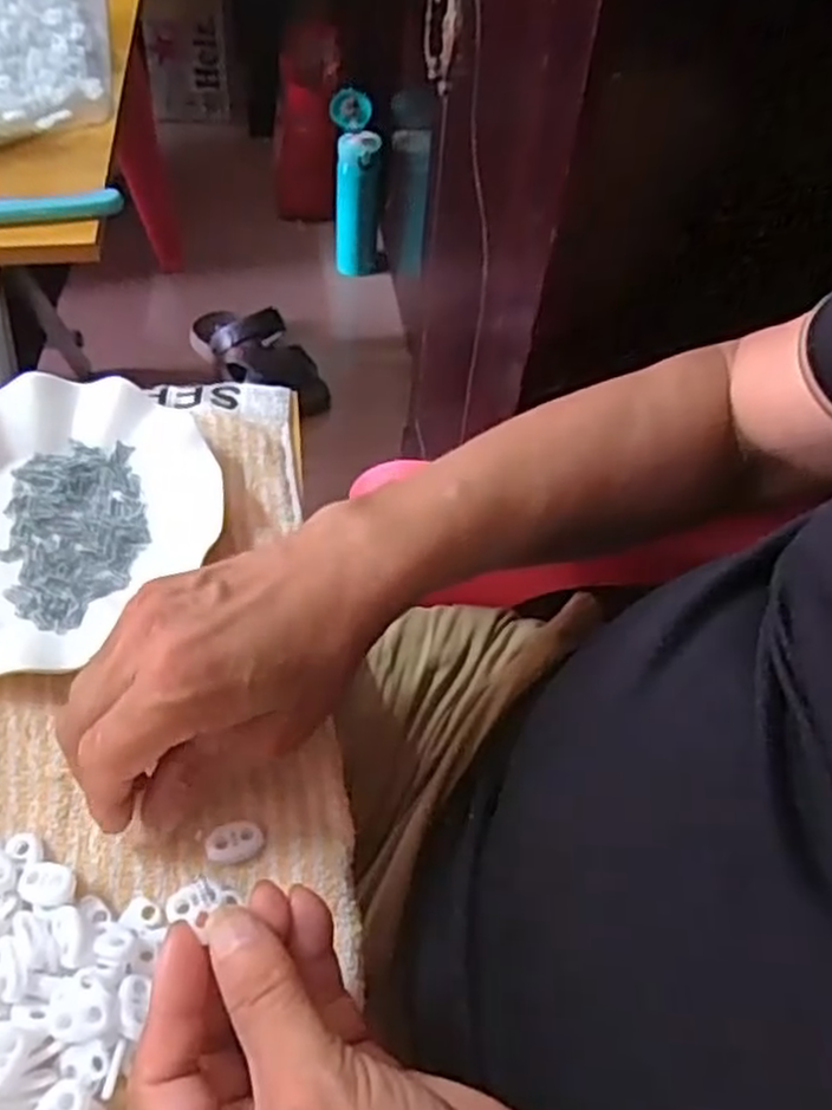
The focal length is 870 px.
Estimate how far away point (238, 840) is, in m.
0.337
